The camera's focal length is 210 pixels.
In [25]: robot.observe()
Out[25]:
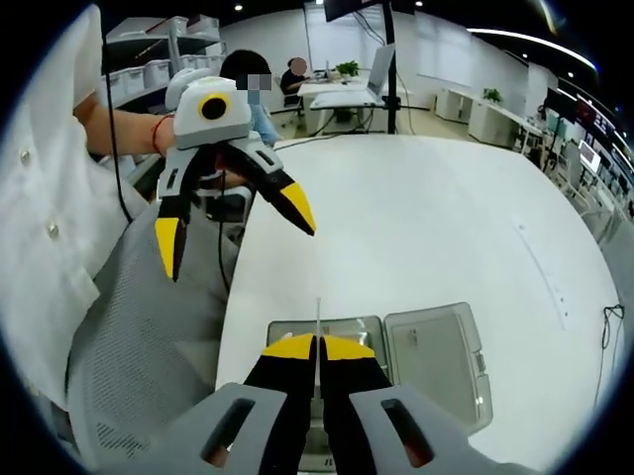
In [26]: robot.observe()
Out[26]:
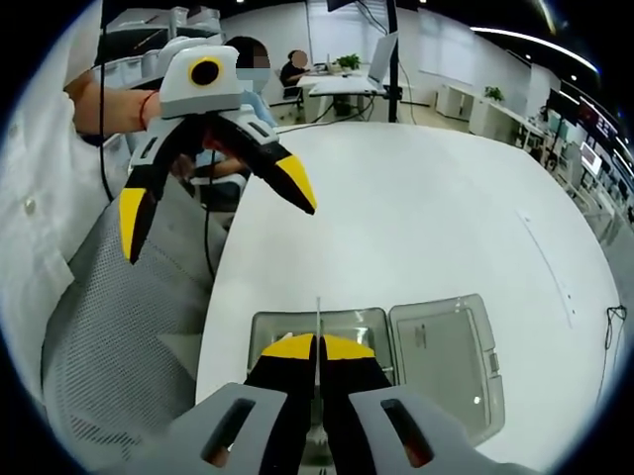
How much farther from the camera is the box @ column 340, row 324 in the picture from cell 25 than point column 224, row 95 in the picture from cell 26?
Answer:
6.4 cm
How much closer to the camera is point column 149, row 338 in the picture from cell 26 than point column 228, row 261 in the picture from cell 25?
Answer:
15.8 cm
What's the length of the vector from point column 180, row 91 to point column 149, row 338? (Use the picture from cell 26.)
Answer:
Around 24.5 cm
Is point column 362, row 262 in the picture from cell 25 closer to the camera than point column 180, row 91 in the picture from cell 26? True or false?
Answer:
False
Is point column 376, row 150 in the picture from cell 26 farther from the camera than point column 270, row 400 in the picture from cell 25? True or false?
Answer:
True
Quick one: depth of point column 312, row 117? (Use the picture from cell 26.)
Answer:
Around 239.7 cm
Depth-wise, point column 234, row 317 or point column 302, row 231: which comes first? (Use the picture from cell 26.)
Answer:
Point column 234, row 317
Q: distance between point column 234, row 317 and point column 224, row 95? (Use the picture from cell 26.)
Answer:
Around 22.9 cm
